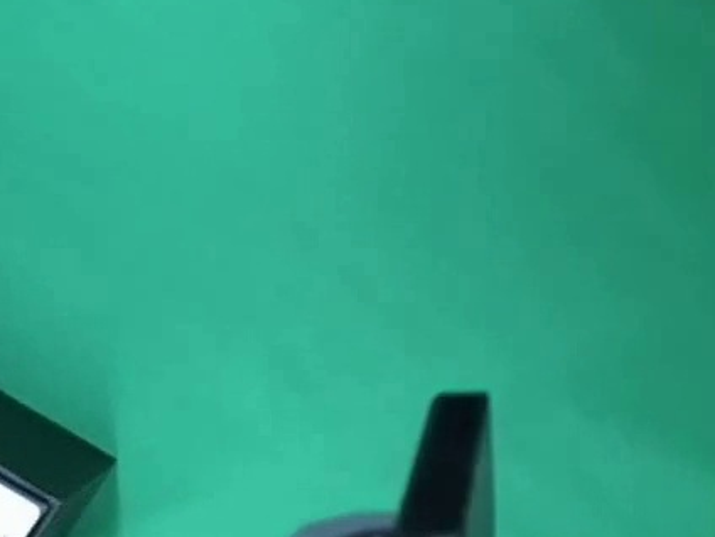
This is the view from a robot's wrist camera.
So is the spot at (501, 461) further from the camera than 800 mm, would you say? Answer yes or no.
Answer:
no
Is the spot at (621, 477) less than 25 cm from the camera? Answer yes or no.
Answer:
no
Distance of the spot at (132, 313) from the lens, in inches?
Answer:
18.0 in
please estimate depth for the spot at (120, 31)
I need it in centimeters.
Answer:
45.3 cm
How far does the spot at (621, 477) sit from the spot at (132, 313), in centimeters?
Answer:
18.5 cm
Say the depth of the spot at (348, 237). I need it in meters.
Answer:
0.453 m
